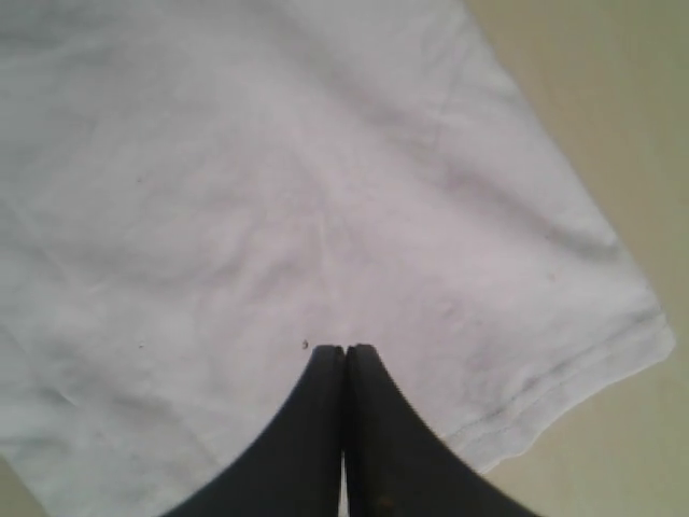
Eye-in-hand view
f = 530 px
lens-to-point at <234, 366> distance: 20.9 centimetres
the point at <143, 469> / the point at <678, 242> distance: 25.8 centimetres
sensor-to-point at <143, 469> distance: 20.5 centimetres
